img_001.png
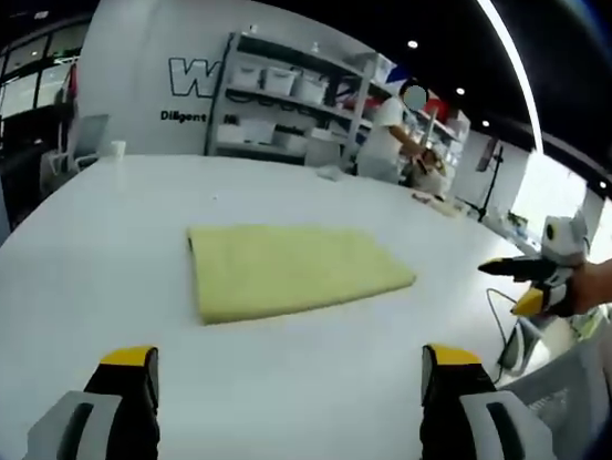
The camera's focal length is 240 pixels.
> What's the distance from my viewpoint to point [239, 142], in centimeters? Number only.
206
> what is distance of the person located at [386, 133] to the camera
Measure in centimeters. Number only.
157
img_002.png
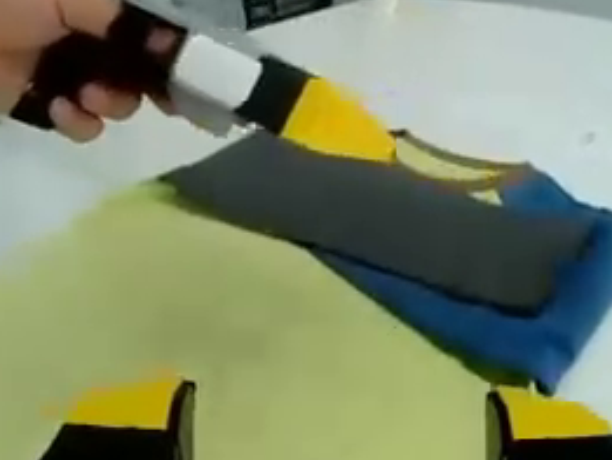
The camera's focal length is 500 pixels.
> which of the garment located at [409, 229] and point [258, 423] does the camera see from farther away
garment located at [409, 229]
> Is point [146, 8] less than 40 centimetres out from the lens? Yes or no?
Yes.
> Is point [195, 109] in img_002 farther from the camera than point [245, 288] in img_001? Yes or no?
No.
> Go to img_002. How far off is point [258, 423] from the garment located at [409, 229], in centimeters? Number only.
16
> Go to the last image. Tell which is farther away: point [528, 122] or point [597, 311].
point [528, 122]
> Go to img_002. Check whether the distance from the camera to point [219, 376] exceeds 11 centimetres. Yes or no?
Yes.
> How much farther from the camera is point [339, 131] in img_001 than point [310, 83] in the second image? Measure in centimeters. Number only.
290
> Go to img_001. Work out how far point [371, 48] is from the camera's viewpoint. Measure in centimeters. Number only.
272
